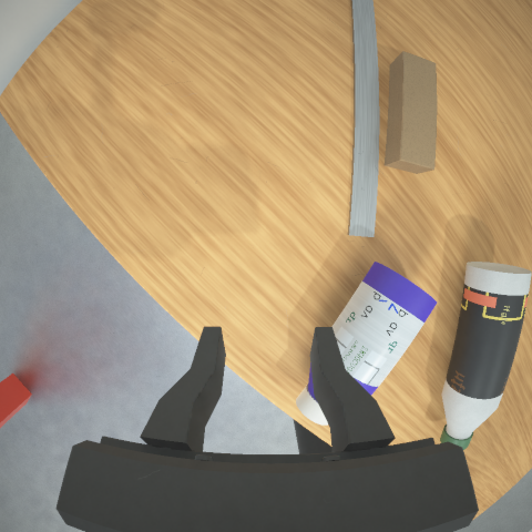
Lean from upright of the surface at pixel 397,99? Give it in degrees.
1 deg
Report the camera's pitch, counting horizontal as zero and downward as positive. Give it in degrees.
80 deg
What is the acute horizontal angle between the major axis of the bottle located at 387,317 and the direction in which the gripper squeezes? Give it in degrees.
59 deg
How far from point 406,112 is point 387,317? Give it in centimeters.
13 centimeters
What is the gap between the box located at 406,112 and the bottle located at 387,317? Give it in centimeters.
7 centimeters
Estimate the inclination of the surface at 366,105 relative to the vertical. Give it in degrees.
90 deg
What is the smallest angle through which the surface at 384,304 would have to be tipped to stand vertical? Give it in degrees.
50 deg
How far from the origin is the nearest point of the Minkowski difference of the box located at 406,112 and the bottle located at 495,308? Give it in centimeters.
7 centimeters
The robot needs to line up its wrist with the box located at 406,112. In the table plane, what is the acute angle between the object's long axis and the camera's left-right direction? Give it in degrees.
83 deg
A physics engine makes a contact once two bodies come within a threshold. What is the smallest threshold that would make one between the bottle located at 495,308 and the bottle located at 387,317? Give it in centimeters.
4 centimeters
